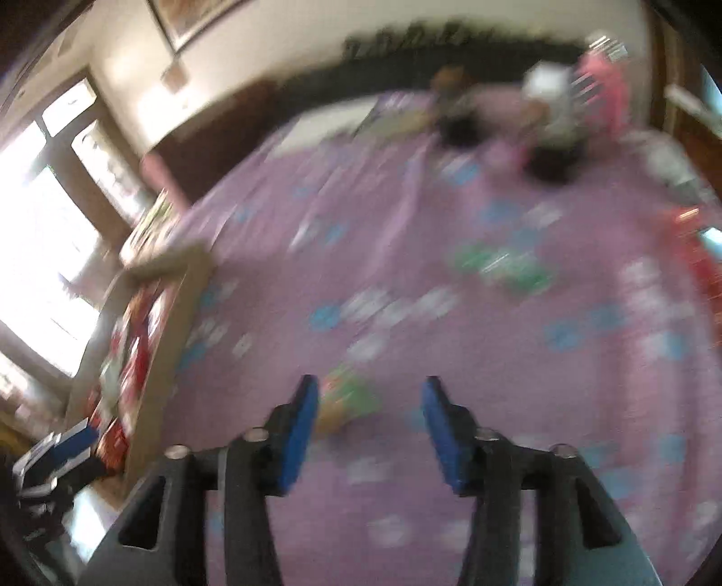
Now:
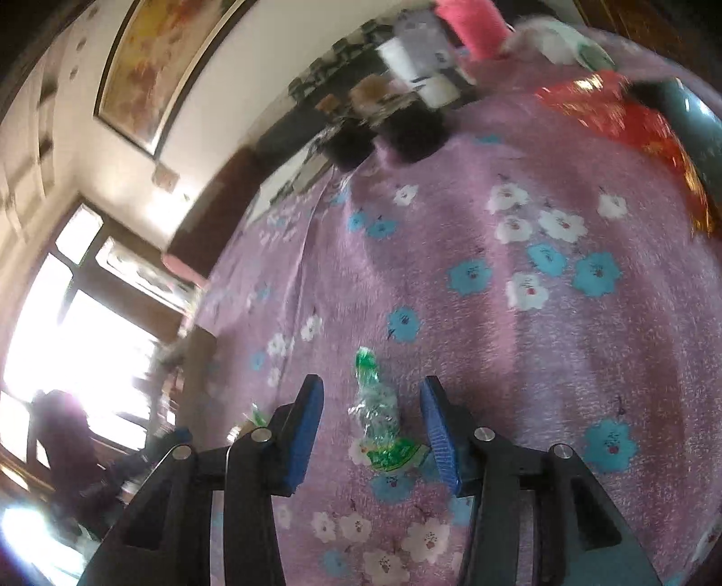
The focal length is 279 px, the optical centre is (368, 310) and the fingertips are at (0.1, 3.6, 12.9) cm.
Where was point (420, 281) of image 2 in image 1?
[559, 301]
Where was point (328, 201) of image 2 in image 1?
[433, 170]
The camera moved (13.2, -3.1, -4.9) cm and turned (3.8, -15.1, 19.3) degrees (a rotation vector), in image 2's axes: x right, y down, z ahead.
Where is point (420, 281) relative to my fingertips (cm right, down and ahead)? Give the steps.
In image 1: (559, 301)
Lens distortion: too large to triangulate
Depth ≈ 16.2 cm
Right of the camera = (x - centre x) × depth / focal length = (420 - 368) × 16.2 / 279 = 3.0 cm
Down from the camera = (y - centre y) × depth / focal length = (281 - 310) × 16.2 / 279 = -1.7 cm
Offset = (right, down, depth) - fingertips = (3.0, -1.7, 16.2) - (0.1, 3.6, 12.9) = (2.9, -5.3, 3.3) cm
Would closing now pinch that exact spot? no
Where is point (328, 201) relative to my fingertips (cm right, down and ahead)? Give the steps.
In image 1: (433, 170)
Lens distortion: large, but it has little effect on this depth
Corrected for the turn = (433, 170) rotated by (-3.8, 15.1, -19.3) degrees = (461, 156)
Disparity in x = 461 - 328 = 133 px
Pixels from centre = 461 - 368 = 93 px
Depth = (focal length × move right - pixels from centre × move ahead) / disparity = (279 × 13.2 - 93 × (-4.9)) / 133 = (3682.8 - (-455.7)) / 133 = 4138.5 / 133 = 31.1 cm
Right of the camera ≈ -4.7 cm
Down from the camera ≈ -13.0 cm
Offset = (right, down, depth) - fingertips = (-4.7, -13.0, 31.1) - (0.1, 3.6, 12.9) = (-4.8, -16.6, 18.2) cm
Would closing now pinch that exact spot? no
